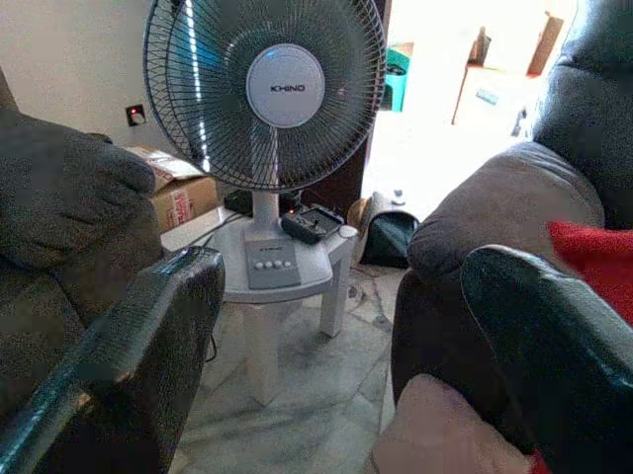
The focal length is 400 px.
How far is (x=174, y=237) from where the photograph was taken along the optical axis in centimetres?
94.5

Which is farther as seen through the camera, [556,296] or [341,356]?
[341,356]

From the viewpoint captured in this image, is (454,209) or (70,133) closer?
(454,209)

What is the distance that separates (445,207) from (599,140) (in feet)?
1.61

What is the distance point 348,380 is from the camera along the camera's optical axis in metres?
1.03

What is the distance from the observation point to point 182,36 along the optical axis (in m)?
0.53

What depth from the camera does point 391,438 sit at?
2.357 ft

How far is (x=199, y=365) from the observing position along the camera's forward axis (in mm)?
87

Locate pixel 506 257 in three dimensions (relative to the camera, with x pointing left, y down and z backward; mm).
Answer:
(-43, 5, -91)

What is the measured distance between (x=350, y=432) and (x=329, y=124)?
0.70 m

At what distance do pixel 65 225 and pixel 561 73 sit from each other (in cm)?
110.6

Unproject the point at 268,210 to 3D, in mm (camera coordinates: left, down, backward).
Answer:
(109, -54, -843)

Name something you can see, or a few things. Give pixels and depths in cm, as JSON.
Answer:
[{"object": "cardboard box", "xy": [173, 193], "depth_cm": 97.2}]

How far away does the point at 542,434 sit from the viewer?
72 mm

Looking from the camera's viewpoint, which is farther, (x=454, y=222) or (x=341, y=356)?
(x=341, y=356)

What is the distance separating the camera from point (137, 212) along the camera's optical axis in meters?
0.81

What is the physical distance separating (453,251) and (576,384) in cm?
54.4

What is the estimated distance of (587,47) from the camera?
892 millimetres
